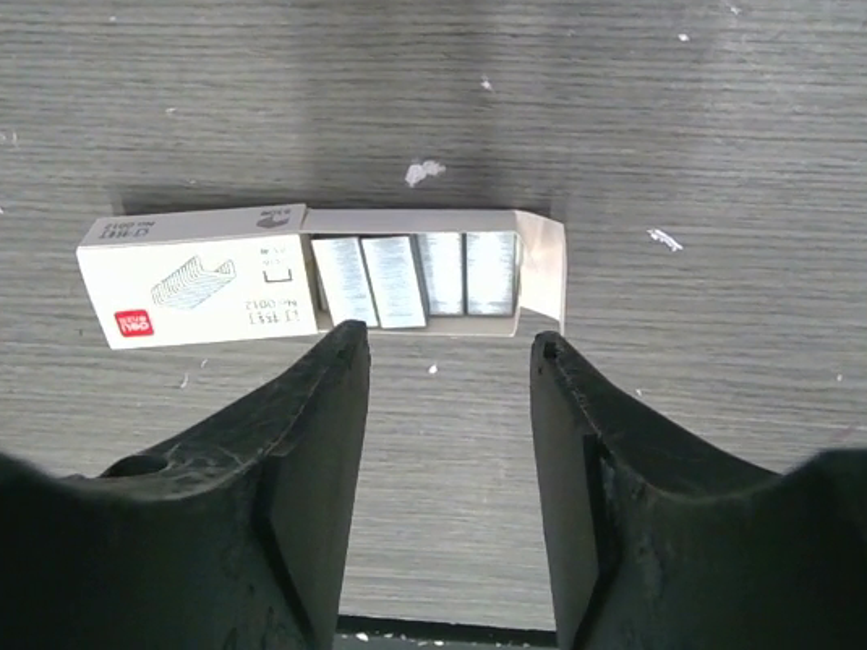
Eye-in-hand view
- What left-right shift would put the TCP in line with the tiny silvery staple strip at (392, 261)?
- 1.4cm left
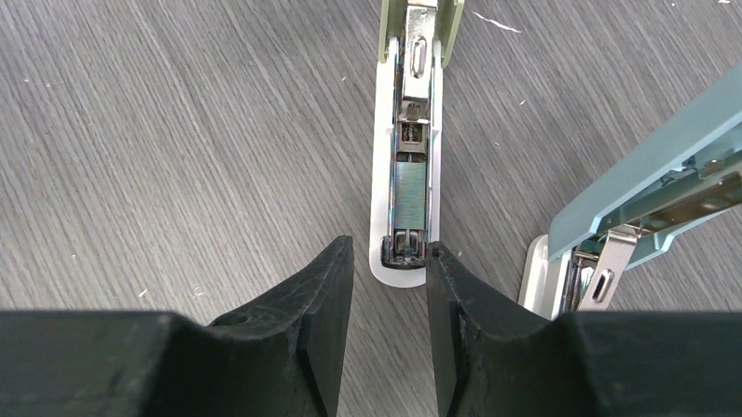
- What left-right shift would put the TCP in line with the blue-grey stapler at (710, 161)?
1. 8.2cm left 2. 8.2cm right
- 2. 8.2cm right
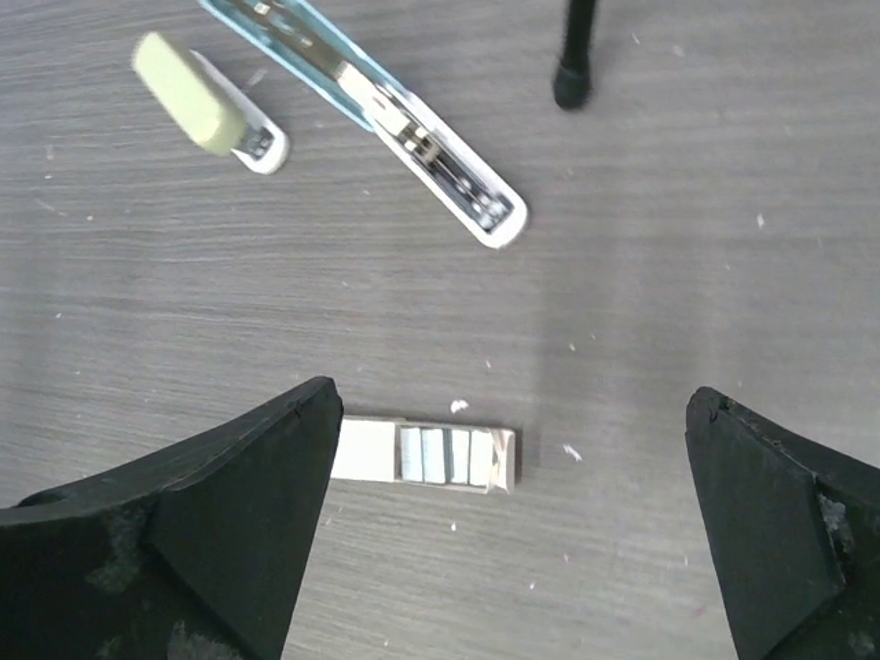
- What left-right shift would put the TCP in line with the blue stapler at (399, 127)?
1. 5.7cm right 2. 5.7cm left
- 2. 5.7cm left
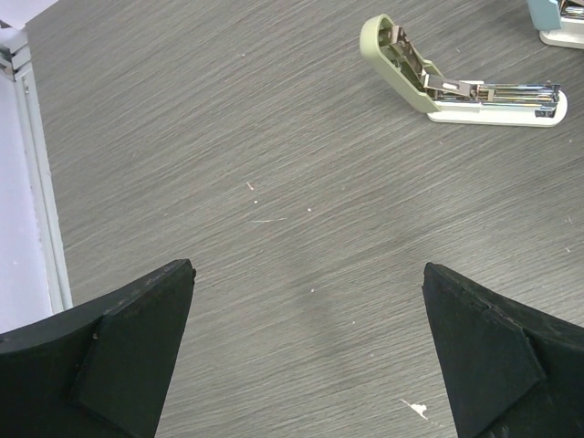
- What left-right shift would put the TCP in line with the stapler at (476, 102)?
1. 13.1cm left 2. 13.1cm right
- 2. 13.1cm right
